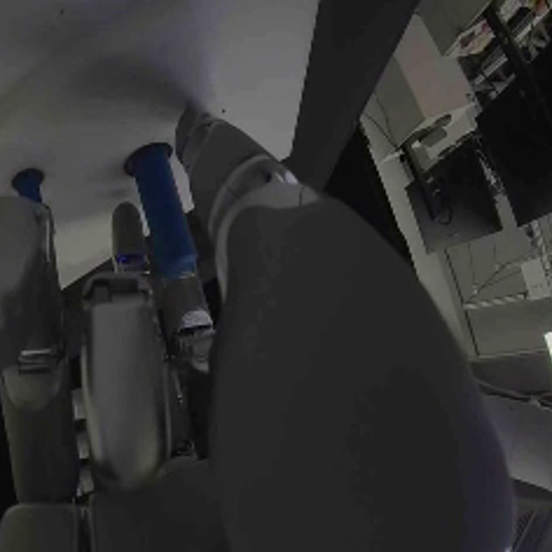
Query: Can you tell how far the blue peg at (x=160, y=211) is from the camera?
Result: It's about 11.5 cm away.
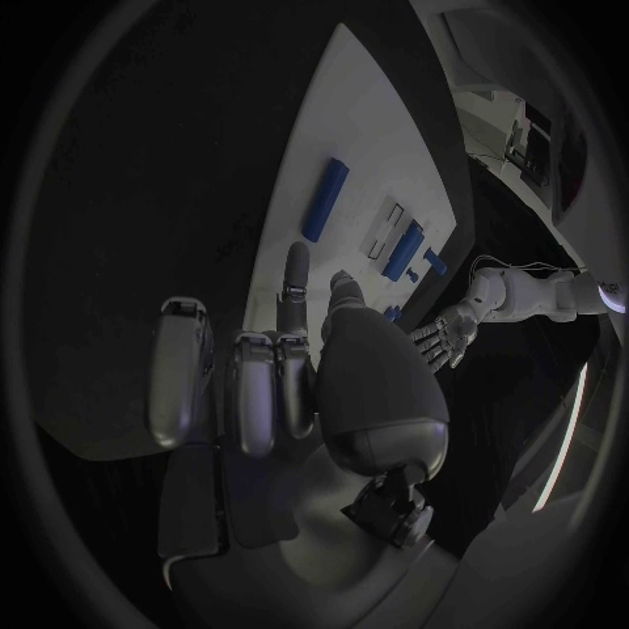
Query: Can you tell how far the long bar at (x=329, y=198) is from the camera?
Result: It's about 11.2 cm away.
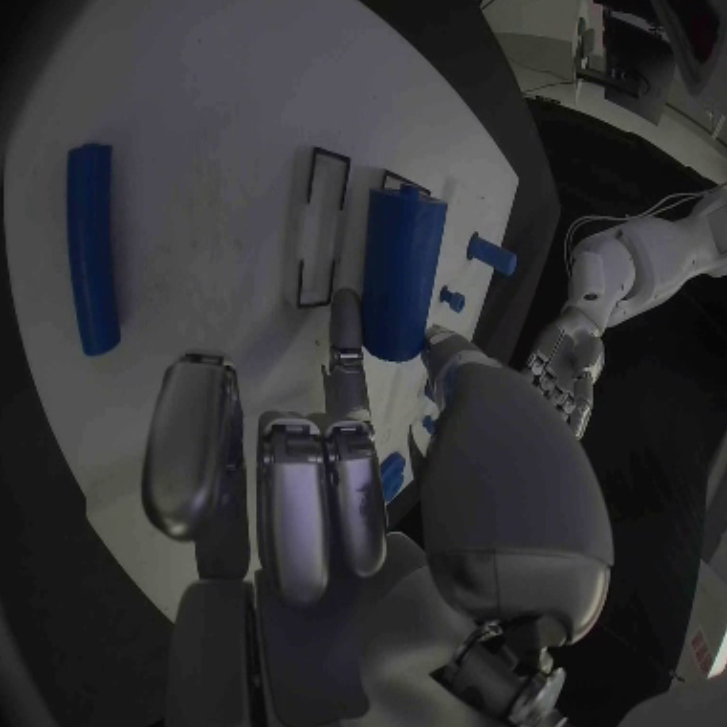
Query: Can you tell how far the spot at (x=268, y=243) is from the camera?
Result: It's about 10.5 cm away.
